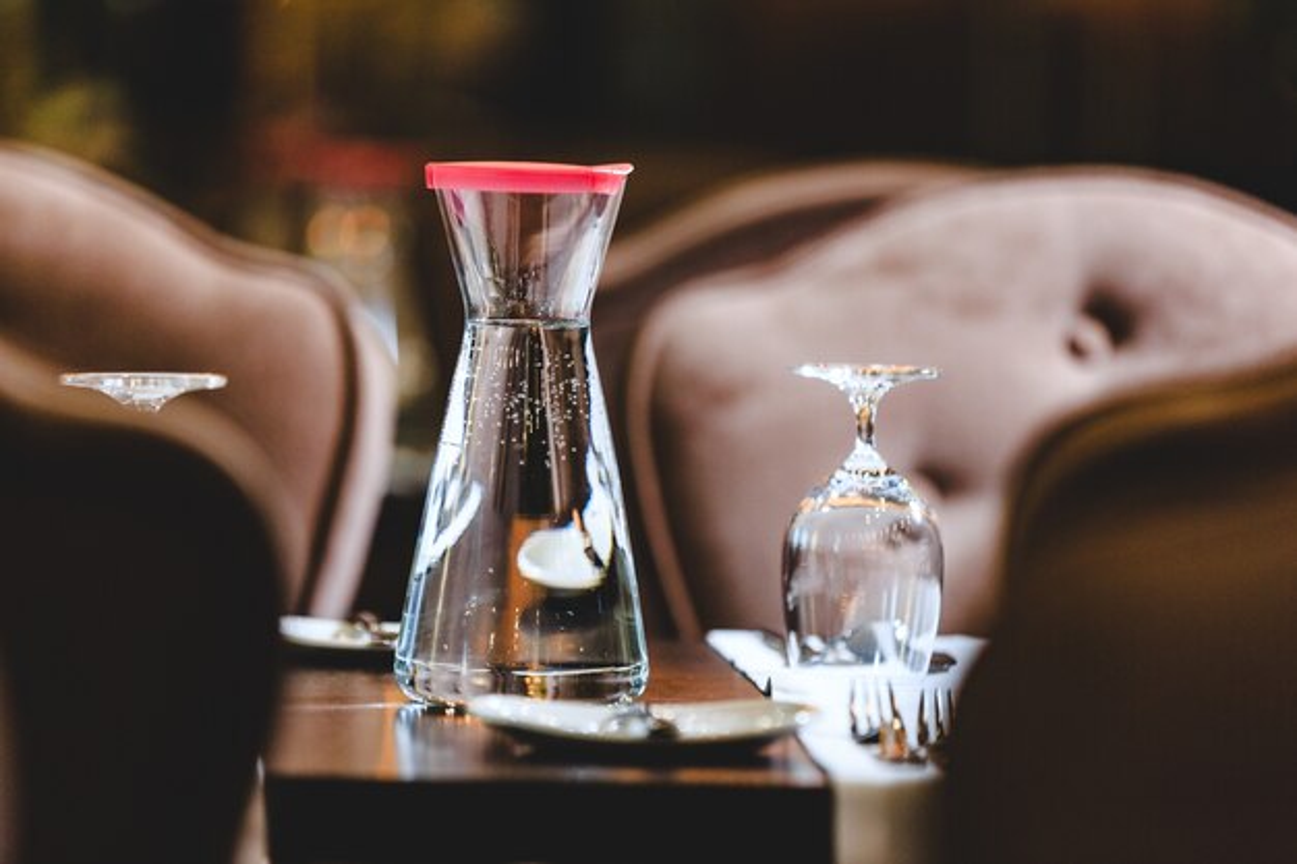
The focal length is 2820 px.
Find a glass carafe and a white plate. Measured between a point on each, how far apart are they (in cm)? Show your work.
Glass carafe: at (523, 456), depth: about 136.4 cm
White plate: at (680, 715), depth: about 128.9 cm
Difference across the image: about 14.0 cm
Depth difference = 136.4 - 128.9 = 7.5 cm
Straight-line distance = sqrt(difference across the image^2 + depth difference^2) = sqrt(14.0^2 + 7.5^2) = 15.9 cm
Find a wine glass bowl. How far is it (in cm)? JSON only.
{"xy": [862, 550], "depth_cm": 151.1}
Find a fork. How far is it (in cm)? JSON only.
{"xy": [937, 724], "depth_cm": 134.9}
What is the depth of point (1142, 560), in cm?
112.5
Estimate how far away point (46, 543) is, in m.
1.333
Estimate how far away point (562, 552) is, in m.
1.360
